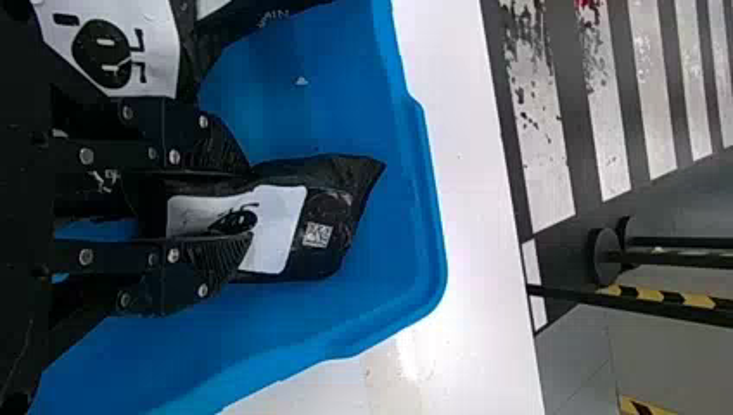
camera to the surface at (301,249) distance pls
(in metres) Just the number.

0.21

camera to the surface at (618,101) distance pls
(in metres) Just the number.

2.30

camera to the surface at (609,303) distance pls
(in metres) Just the number.

1.33

camera to the surface at (650,223) distance pls
(in metres) Just the number.

2.52

camera to the surface at (664,204) distance pls
(in metres) Just the number.

2.68

camera to the surface at (687,215) distance pls
(in metres) Just the number.

2.93

distance from camera to the surface at (680,327), in metres? Just the number.

1.80

Any idea how far the surface at (301,249) is from the surface at (680,327), in metres? Just the number.

2.30

